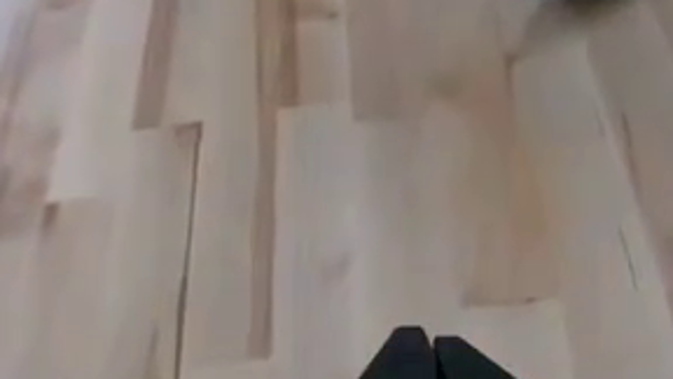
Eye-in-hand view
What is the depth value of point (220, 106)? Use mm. About 447 millimetres
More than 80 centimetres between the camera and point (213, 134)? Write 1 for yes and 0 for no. 0
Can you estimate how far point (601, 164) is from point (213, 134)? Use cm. About 21.1 centimetres
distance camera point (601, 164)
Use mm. About 371 millimetres
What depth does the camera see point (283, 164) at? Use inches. About 16.2 inches
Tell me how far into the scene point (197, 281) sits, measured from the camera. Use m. About 0.374 metres
